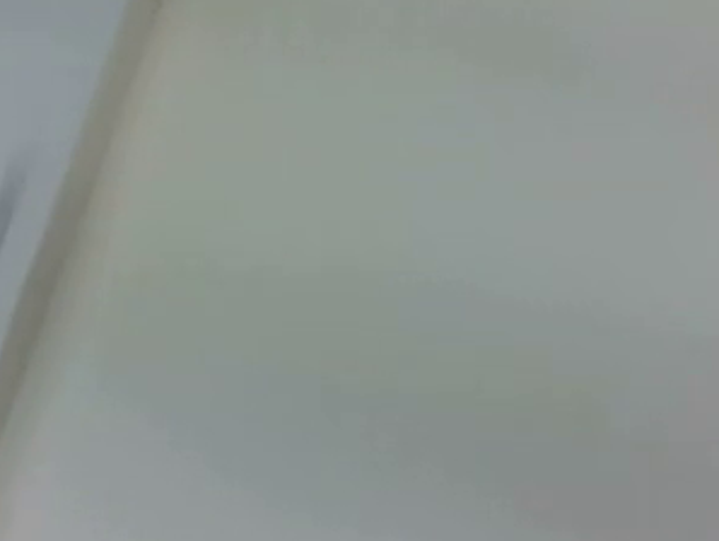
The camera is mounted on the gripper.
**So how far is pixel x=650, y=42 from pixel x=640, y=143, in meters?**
0.032 m

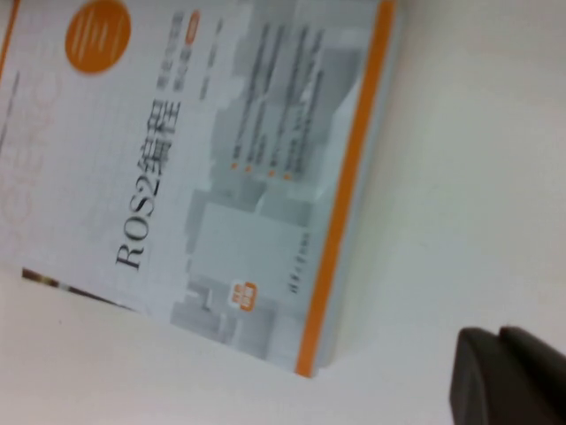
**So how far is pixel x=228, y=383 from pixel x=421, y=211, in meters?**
0.142 m

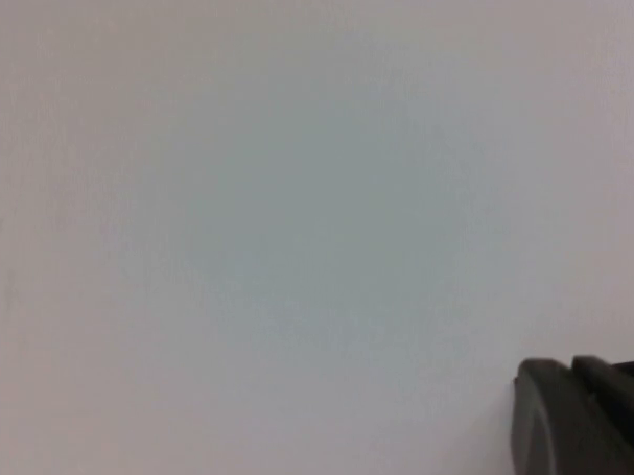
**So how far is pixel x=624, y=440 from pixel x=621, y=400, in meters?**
0.010 m

